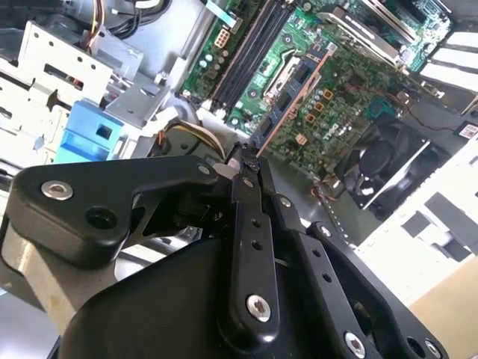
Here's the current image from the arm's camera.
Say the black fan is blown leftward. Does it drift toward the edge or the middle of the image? the middle
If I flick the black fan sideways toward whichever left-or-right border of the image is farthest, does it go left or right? left
